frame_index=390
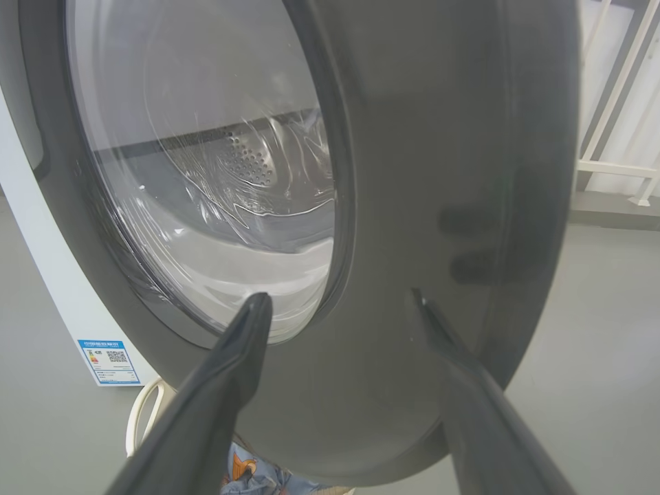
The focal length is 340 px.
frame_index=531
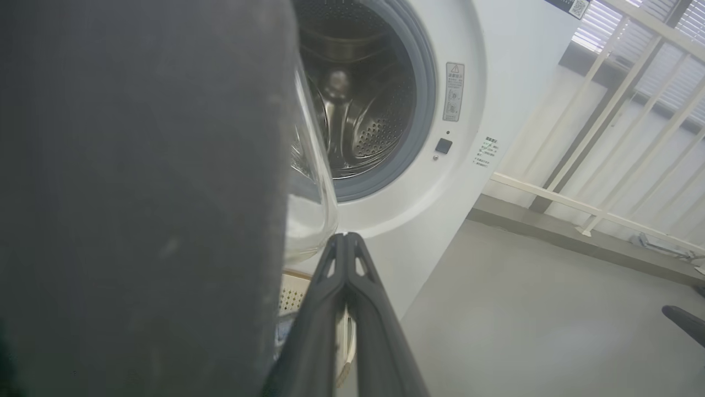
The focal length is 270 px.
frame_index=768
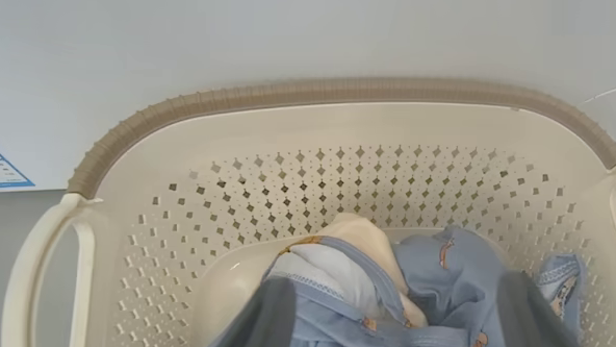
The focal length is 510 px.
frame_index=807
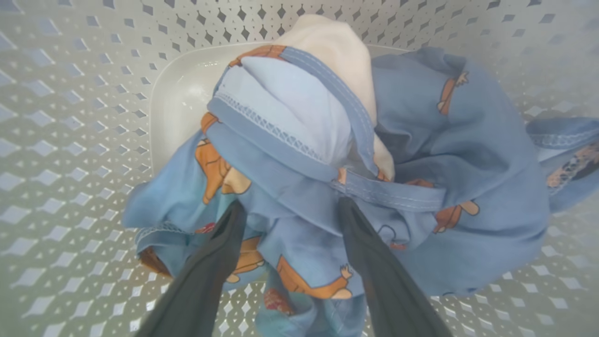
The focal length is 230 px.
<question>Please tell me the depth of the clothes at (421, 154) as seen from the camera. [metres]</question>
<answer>0.120</answer>
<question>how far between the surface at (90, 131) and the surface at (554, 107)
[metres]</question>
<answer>0.243</answer>
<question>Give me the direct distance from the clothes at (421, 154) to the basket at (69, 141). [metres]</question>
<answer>0.176</answer>
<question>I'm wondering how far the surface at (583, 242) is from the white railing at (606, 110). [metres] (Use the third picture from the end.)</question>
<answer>0.613</answer>
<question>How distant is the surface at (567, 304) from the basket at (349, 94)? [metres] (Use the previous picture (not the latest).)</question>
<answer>0.172</answer>
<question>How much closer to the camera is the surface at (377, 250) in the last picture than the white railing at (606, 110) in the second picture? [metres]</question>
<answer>1.009</answer>
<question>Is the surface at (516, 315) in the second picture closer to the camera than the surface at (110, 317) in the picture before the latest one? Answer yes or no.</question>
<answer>no</answer>
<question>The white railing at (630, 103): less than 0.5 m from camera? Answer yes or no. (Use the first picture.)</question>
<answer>no</answer>
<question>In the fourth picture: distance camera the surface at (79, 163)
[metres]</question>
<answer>0.115</answer>
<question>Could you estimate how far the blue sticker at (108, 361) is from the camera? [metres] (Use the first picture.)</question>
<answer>0.543</answer>
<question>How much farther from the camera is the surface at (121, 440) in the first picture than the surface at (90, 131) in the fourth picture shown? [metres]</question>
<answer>0.409</answer>
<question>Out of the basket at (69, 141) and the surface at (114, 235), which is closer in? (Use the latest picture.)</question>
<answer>basket at (69, 141)</answer>
